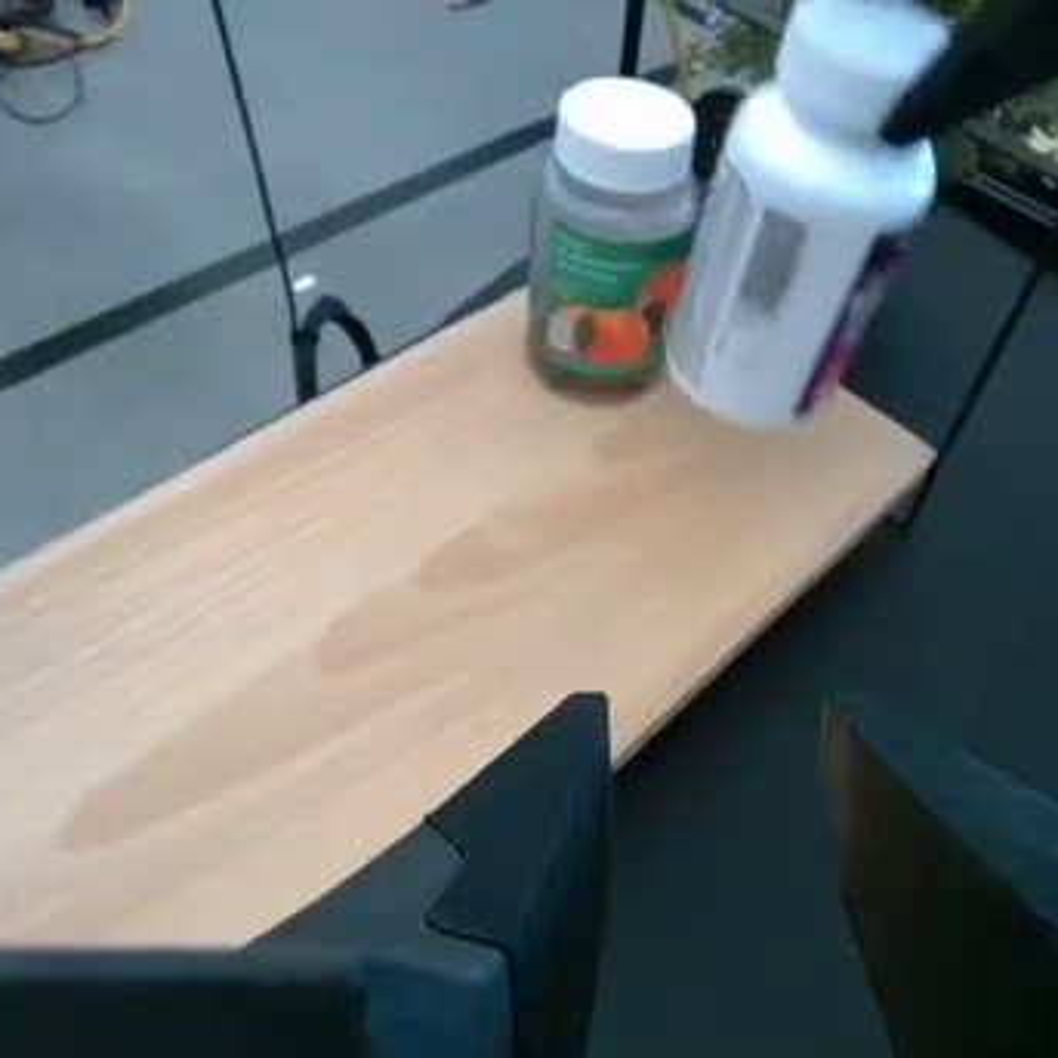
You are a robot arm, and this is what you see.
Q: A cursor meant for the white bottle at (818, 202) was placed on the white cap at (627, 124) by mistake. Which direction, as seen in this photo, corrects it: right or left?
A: Right
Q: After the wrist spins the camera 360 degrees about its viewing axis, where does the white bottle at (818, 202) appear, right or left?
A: Right
